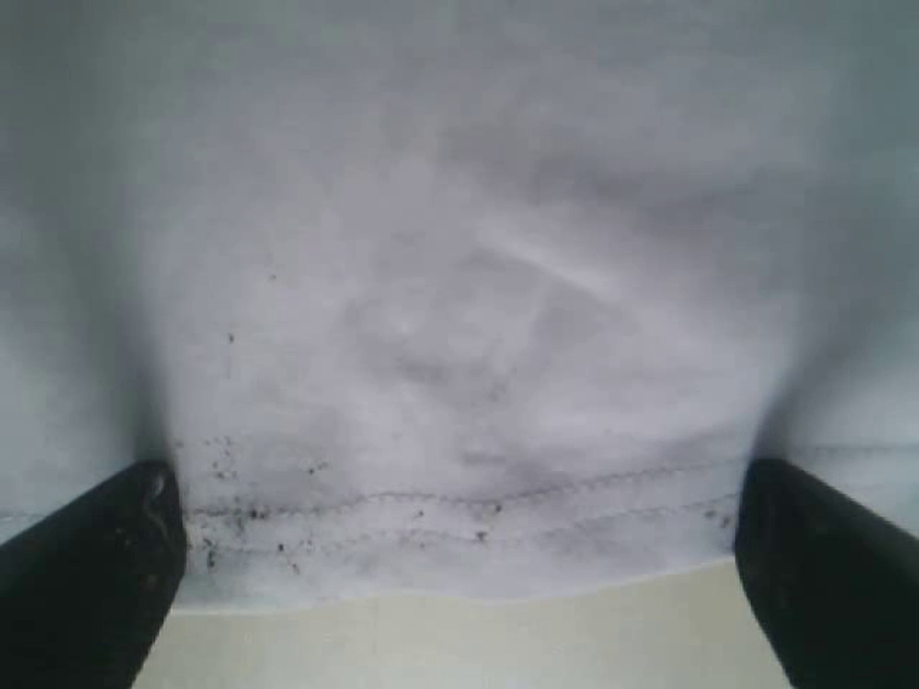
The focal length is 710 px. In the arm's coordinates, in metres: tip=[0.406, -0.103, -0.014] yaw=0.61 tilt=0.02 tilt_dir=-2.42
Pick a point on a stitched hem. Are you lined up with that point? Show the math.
Stitched hem: pixel (461, 517)
Going straight down, the gripper lands at: (466, 492)
Offset right in the image ≈ -0.001 m
Offset up in the image ≈ -0.005 m
Image right, in the arm's axes = (cos(yaw), sin(yaw)) = (cos(0.61), sin(0.61)) = (0.820, 0.573)
Image up, in the arm's axes = (-sin(yaw), cos(yaw)) = (-0.573, 0.820)
Move = offset right * image right + offset up * image up = -0.001 * (0.820, 0.573) + (-0.005) * (-0.573, 0.820) = (0.002, -0.005) m
Goal = tip + move = (0.406, -0.103) + (0.002, -0.005) = (0.408, -0.108) m
Length of the move = sqrt(0.002^2 + (-0.005)^2) = 0.005 m
Lined up (within 0.02 m)? 0.005 < 0.02, so yes
